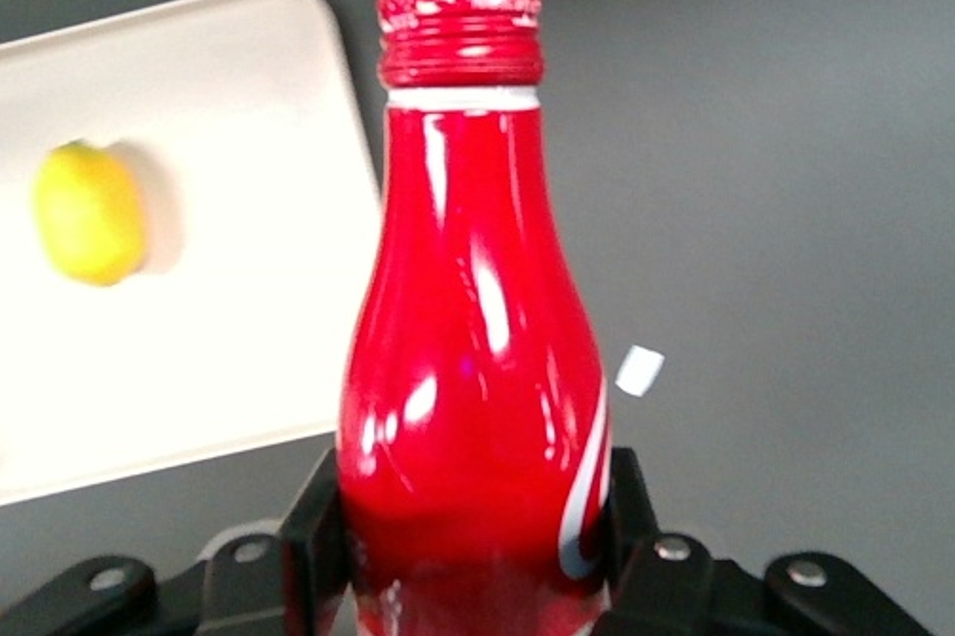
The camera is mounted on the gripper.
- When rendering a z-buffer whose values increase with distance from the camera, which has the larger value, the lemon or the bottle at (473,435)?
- the lemon
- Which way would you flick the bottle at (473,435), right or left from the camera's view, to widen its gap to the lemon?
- right
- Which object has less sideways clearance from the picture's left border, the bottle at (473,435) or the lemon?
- the lemon
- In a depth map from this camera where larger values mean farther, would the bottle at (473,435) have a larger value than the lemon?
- no
